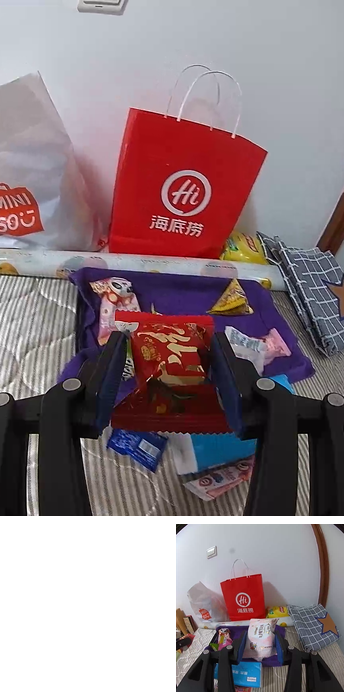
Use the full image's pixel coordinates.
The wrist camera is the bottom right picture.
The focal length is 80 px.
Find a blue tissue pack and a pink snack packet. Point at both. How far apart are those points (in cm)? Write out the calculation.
Blue tissue pack: at (248, 674), depth ≈ 17.5 cm
Pink snack packet: at (261, 635), depth ≈ 10.4 cm
Offset across the image ≈ 15.0 cm
Depth offset = 17.5 - 10.4 = 7.1 cm
Total distance = √(offset across the image² + depth offset²) = √(15.0² + 7.1²) = 16.6 cm
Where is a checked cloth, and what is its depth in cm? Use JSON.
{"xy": [311, 626], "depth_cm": 34.7}
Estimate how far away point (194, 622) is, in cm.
68.0
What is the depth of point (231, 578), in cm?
44.4
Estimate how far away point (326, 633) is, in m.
0.287
